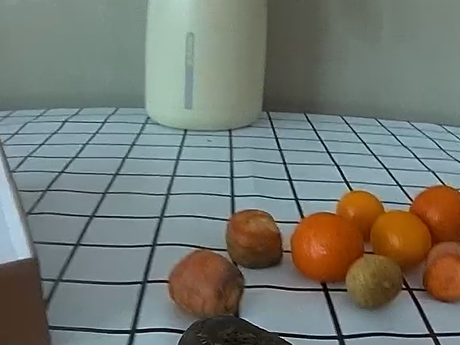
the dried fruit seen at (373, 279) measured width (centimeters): 3
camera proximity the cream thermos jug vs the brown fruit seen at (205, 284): brown fruit
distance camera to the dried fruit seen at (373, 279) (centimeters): 23
